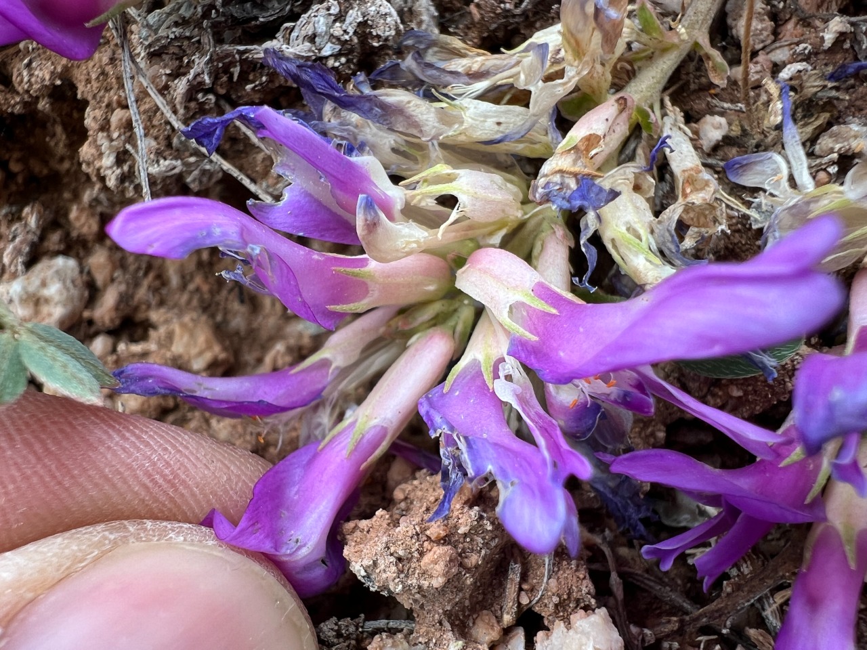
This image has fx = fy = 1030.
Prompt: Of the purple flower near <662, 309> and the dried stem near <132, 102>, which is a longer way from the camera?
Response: The dried stem.

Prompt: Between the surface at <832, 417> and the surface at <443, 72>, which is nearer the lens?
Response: The surface at <832, 417>.

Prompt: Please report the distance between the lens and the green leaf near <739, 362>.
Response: Approximately 7.5 cm.

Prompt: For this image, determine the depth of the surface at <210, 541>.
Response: Approximately 8.0 cm.

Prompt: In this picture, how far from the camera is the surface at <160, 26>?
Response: Approximately 9.1 cm.

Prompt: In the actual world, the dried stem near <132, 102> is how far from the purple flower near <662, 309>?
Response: Approximately 5.3 cm.

